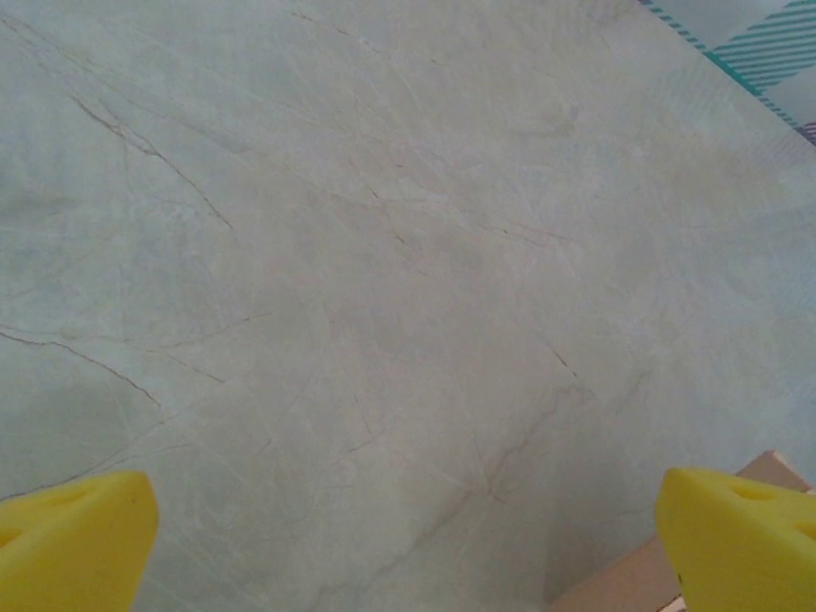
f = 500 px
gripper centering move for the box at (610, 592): 0.07 m to the right and 0.09 m down
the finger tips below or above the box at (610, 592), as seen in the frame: above
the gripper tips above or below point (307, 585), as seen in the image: above
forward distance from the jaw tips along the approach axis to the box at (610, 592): 0.04 m
